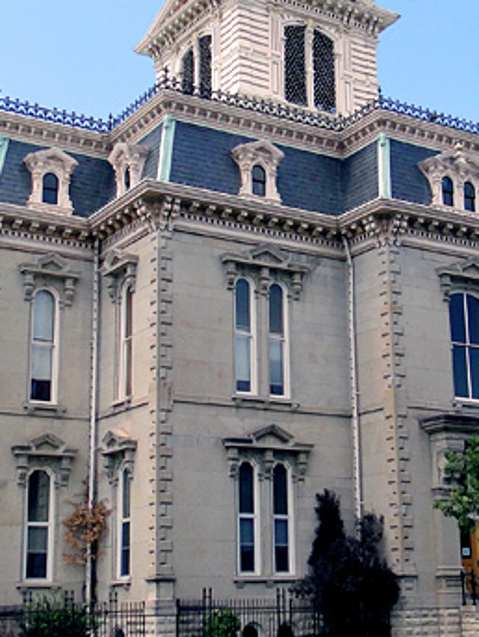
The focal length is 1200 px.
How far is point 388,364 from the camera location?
36.3m

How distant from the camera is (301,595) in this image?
3474 centimetres

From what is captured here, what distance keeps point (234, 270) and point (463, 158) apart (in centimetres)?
903

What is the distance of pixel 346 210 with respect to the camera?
3935 cm

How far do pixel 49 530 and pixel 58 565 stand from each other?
107 centimetres

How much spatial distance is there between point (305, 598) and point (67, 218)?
13673 mm

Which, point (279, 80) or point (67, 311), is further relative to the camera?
point (279, 80)

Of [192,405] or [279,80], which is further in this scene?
[279,80]

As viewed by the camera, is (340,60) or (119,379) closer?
(119,379)

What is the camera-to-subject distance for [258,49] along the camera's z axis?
4482 centimetres

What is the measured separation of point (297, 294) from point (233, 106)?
251 inches

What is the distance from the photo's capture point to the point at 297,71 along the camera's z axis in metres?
46.1

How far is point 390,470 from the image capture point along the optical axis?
35694mm

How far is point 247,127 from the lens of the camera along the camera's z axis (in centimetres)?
3868

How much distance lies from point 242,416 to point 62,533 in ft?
20.8

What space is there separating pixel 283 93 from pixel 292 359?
1237cm

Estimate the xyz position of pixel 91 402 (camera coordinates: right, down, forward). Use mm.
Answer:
(-4524, 2554, 37280)

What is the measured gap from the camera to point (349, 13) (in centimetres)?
4741

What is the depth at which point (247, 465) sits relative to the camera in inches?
1408

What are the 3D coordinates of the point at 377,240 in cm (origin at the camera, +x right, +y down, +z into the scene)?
(435, -246, 3756)

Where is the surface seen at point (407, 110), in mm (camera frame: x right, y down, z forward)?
(5666, -7017, 40108)
